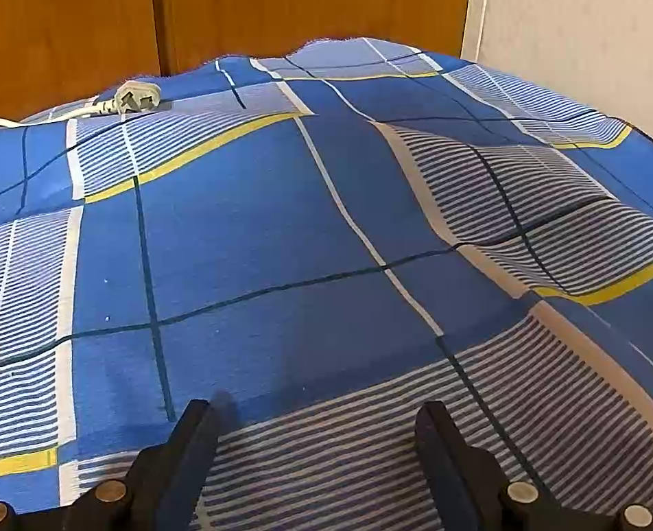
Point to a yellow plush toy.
No yellow plush toy in this image.

